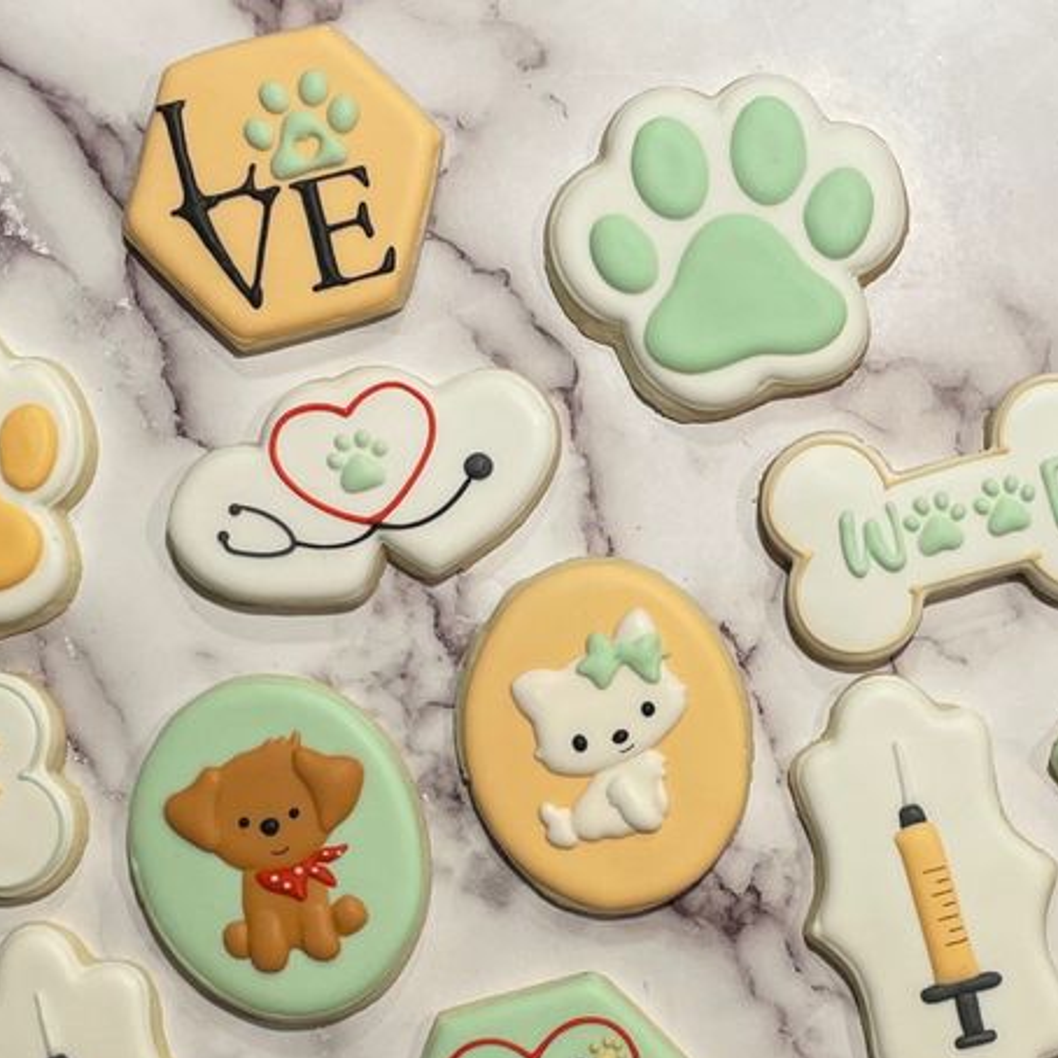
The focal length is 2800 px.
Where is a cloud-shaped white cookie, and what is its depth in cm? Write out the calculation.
Position in the image: (364, 485)
Endpoints: (173, 551), (555, 425)
Size in the image = √((555 − 173)² + (551 − 425)²) = 402 px
True size ≈ 9.1 cm
Distance from the camera = focal length × true size ÷ size in the image = 2800 × 9.1 ÷ 402 = 63.4 cm
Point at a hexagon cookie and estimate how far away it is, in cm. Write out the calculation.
Position in the image: (283, 187)
Endpoints: (252, 353), (315, 26)
Size in the image = √((315 − 252)² + (353 − 26)²) = 333 px
True size ≈ 7.5 cm
Distance from the camera = focal length × true size ÷ size in the image = 2800 × 7.5 ÷ 333 = 63.1 cm
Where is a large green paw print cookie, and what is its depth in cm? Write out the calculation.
Position in the image: (725, 245)
Endpoints: (572, 311), (898, 171)
Size in the image = √((898 − 572)² + (311 − 171)²) = 355 px
True size ≈ 8.0 cm
Distance from the camera = focal length × true size ÷ size in the image = 2800 × 8.0 ÷ 355 = 63.1 cm
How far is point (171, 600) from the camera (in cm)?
64.1
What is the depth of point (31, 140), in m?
0.65
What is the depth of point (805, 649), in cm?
63.8
